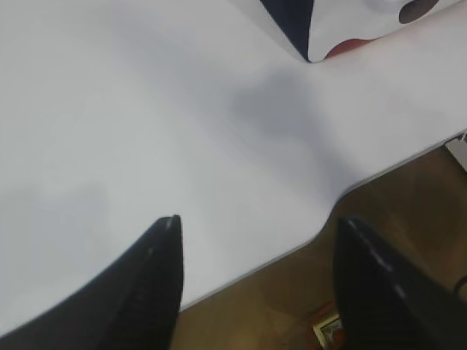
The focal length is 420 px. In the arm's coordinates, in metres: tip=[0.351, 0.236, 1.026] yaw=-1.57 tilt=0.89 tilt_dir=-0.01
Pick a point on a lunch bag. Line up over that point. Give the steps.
Lunch bag: pixel (361, 4)
Going straight down, the gripper lands at: (247, 333)
Gap right in the image ≈ 0.106 m
Gap up in the image ≈ 0.288 m
Image right, in the arm's axes = (cos(yaw), sin(yaw)) = (cos(-1.57), sin(-1.57)) = (0.001, -1.000)
Image up, in the arm's axes = (-sin(yaw), cos(yaw)) = (1.000, 0.001)
Move = gap right × image right + gap up × image up = 0.106 × (0.001, -1.000) + 0.288 × (1.000, 0.001) = (0.288, -0.106) m
New position = tip + move = (0.351, 0.236) + (0.288, -0.106) = (0.639, 0.130) m
Length of the move = √(0.288² + (-0.106)²) = 0.307 m
Lined up before moving (within 0.02 m)? 0.307 ≥ 0.02, so no
